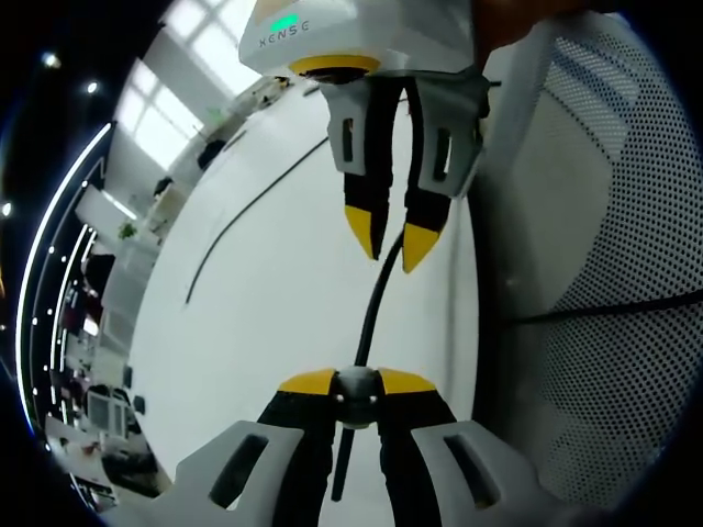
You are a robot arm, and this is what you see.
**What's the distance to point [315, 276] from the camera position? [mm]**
about 284 mm

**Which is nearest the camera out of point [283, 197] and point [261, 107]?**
point [283, 197]

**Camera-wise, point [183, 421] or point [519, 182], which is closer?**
point [519, 182]

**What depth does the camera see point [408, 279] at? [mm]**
about 227 mm

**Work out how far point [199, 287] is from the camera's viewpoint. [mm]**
about 427 mm

